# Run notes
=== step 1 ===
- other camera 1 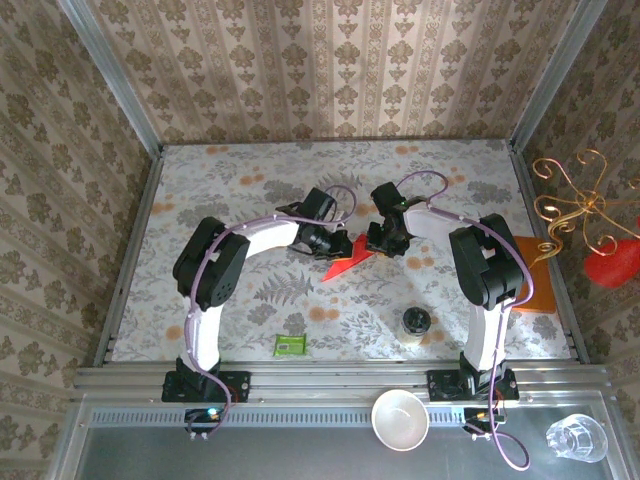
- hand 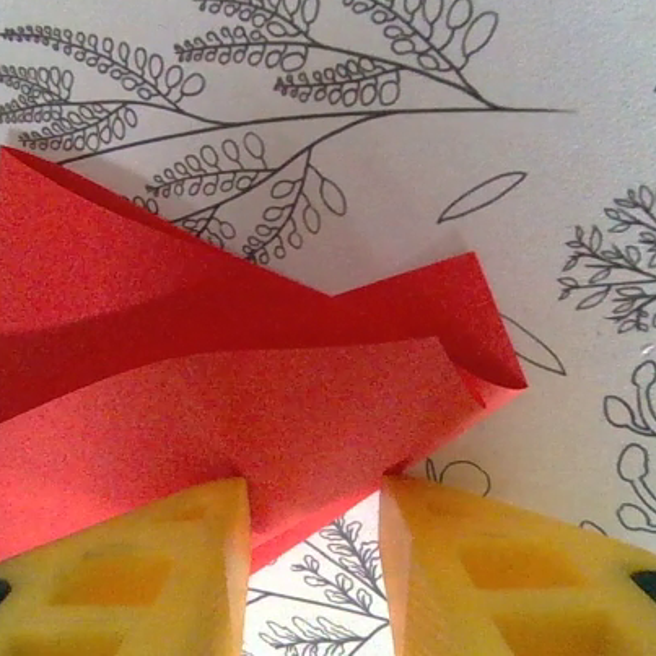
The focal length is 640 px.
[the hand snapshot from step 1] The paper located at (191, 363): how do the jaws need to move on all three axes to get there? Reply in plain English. For the jaws to reach the paper located at (191, 363), they need to travel 0.7 inches left, 0.9 inches up and 0.1 inches forward.
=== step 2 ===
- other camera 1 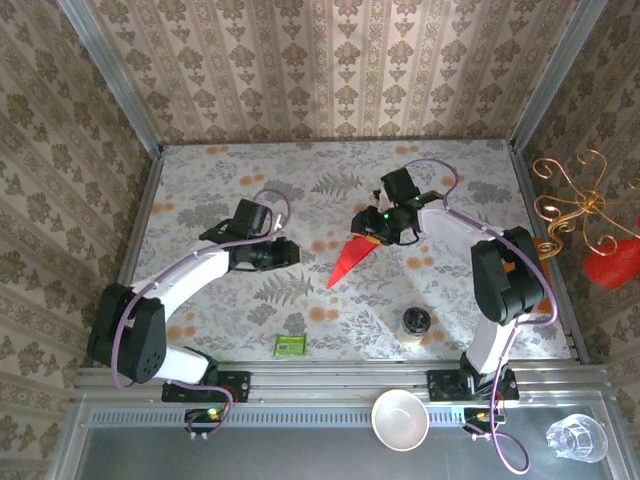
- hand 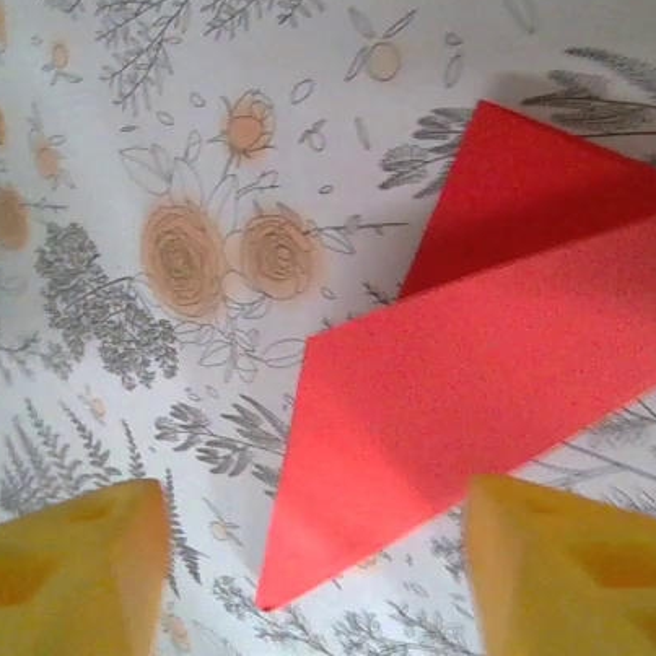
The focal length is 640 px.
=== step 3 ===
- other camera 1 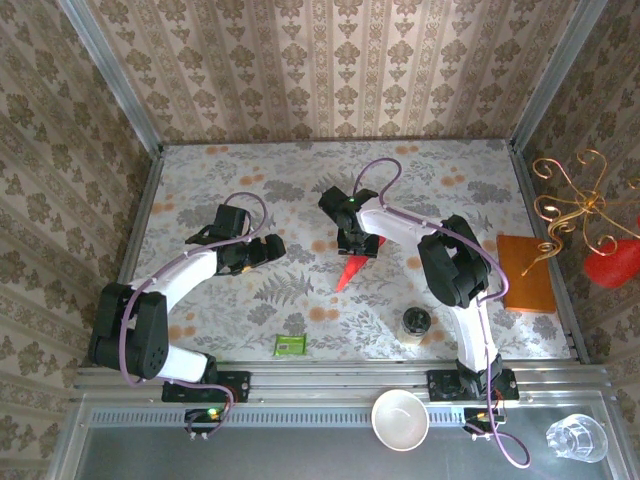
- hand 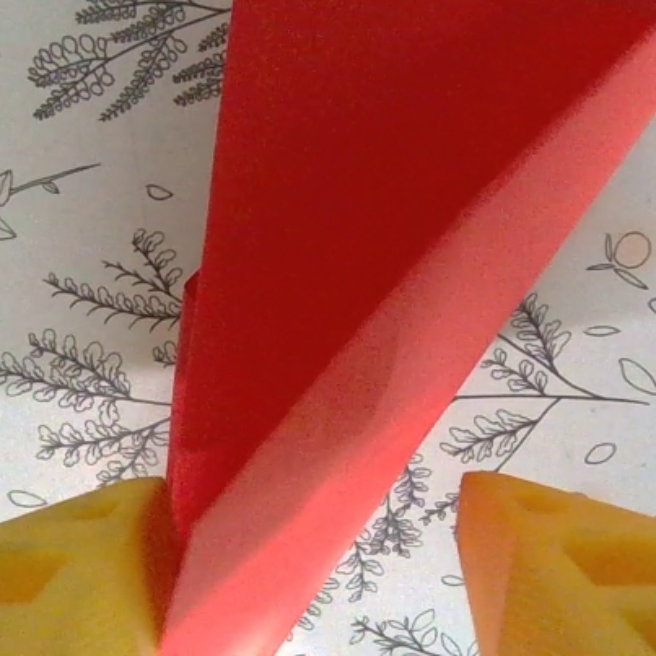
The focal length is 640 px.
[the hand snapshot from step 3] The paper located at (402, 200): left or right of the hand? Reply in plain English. With respect to the fingers, the paper located at (402, 200) is located on the right.
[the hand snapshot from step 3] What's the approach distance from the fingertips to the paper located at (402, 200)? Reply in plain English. The paper located at (402, 200) lies ahead of the gripper tips, along the gripper axis, by 1.0 inches.
